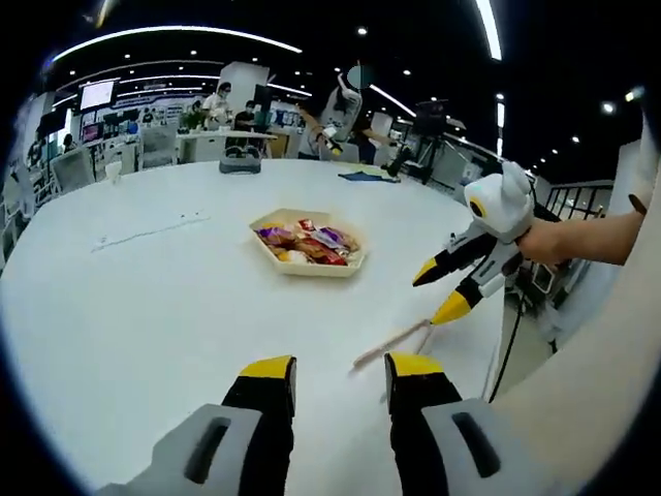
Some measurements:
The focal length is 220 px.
### i need the depth for the point at column 200, row 293
(in inches)
9.5

### Report the depth value at the point at column 160, row 252. (in inches)
10.8

### Identify the one closer to the camera: the point at column 426, row 417 or the point at column 498, row 227.
point at column 426, row 417

### Out of the point at column 466, row 378 and the point at column 219, row 189, which is closer in?
point at column 466, row 378

